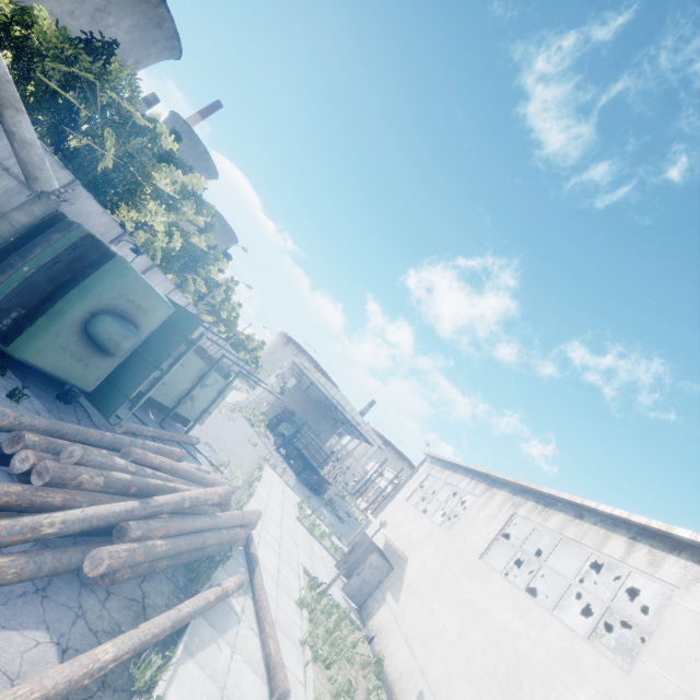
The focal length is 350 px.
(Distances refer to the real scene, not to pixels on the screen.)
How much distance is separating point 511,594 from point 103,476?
11017mm

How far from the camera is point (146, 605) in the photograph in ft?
18.2

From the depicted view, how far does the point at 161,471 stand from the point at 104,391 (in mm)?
2941

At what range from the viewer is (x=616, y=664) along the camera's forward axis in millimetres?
7176

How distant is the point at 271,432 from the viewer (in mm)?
46344

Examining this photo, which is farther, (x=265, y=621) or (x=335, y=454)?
(x=335, y=454)

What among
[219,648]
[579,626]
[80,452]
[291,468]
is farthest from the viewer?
[291,468]

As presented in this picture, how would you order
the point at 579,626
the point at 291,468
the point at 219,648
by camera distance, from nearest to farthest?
the point at 219,648, the point at 579,626, the point at 291,468

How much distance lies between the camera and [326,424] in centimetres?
5769

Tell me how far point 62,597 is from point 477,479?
50.5 feet

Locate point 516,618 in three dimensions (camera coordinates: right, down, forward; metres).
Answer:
(4.51, 7.26, 9.47)

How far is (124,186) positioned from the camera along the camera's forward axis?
40.1ft

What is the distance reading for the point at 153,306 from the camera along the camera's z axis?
838 centimetres

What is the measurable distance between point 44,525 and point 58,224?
6.67m

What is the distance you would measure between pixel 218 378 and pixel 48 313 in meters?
7.32

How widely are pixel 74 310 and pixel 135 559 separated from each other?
5.00m

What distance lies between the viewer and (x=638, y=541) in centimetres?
870

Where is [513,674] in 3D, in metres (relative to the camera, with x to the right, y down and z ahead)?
(3.93, 7.80, 8.42)

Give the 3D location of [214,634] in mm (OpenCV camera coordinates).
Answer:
(-2454, 5177, 6359)

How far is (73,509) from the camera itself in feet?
16.0

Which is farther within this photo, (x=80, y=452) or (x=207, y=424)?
(x=207, y=424)

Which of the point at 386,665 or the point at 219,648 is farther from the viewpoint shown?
the point at 386,665

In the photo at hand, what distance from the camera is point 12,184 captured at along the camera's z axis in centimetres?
808
